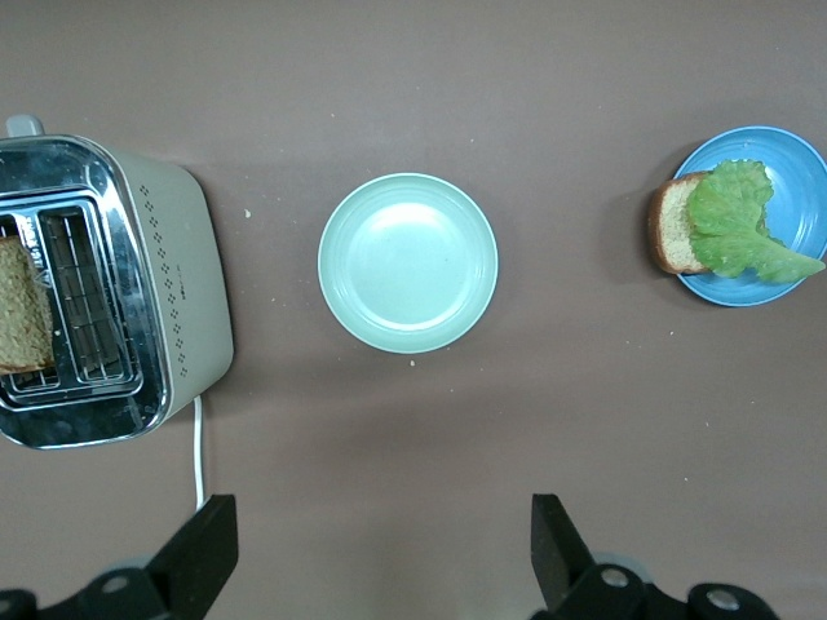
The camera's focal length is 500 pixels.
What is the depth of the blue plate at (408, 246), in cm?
55.6
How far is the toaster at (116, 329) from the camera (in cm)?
40.7
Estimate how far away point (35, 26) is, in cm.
52.5
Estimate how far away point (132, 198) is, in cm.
39.3
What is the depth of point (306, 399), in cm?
60.0
